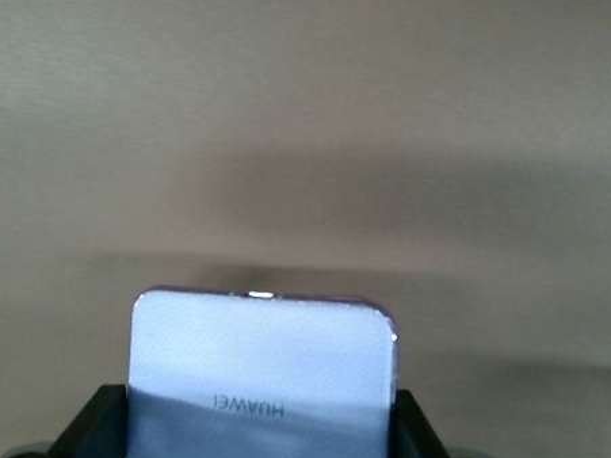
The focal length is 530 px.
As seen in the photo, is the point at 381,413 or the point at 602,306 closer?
the point at 381,413

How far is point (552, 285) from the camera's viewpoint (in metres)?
0.211

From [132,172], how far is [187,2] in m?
0.065

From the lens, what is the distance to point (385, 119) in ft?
0.641

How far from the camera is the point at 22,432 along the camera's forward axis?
0.214m

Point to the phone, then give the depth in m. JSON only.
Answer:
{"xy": [260, 419], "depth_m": 0.136}

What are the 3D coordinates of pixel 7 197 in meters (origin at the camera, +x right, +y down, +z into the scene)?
(-0.113, -0.012, 0.195)

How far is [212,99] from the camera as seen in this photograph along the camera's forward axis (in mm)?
191

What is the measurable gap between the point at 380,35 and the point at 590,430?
184mm

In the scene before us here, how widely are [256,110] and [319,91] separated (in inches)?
0.95

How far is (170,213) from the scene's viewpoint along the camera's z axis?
19.9cm

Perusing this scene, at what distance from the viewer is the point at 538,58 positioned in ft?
0.635

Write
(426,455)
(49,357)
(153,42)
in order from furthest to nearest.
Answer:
1. (49,357)
2. (153,42)
3. (426,455)

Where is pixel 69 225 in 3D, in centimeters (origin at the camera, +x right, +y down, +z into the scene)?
(-9.0, -0.1, 19.8)

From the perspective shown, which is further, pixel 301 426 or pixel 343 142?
pixel 343 142

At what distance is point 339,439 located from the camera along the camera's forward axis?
5.23 inches

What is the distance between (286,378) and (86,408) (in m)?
0.053

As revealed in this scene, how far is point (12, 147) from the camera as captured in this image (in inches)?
7.54
